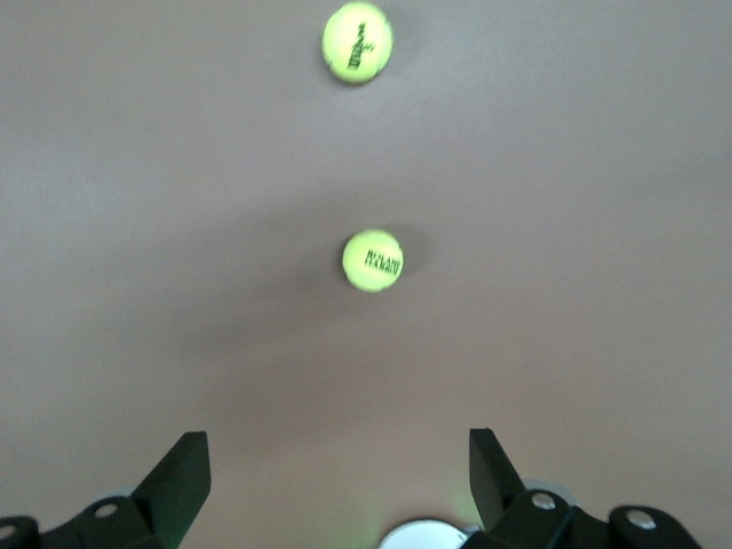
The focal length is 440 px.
I want to know how far the point at (329, 345) is from the camera.
Options: 32.1 cm | 9.9 cm | 17.8 cm | 57.8 cm
57.8 cm
The point at (64, 302) and the point at (541, 240): distance?
Options: 14.9 cm | 59.8 cm | 29.8 cm | 119.9 cm
59.8 cm
Find the depth of the point at (678, 276).
Options: 56.2 cm | 98.5 cm | 172.9 cm | 32.0 cm
56.2 cm
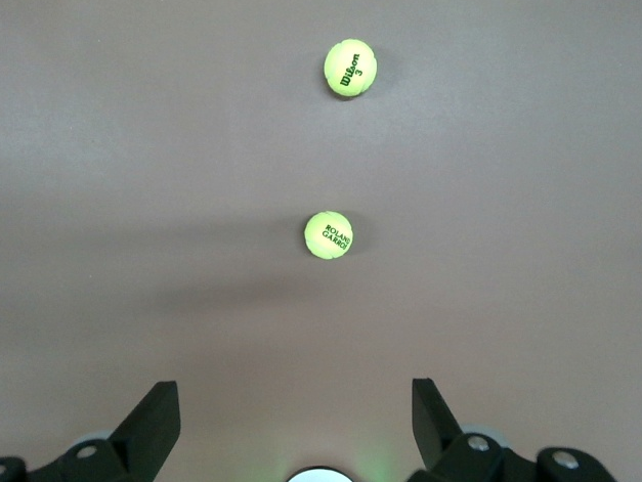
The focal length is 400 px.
I want to know how far the point at (27, 155) is from the camera.
Options: 103.9 cm | 184.5 cm | 58.5 cm
58.5 cm
The point at (287, 182) and the point at (27, 155): distance?
Options: 24.4 cm | 39.0 cm
39.0 cm
Find the depth of the point at (256, 339).
Options: 25.5 cm | 40.5 cm | 64.4 cm | 102.2 cm
64.4 cm
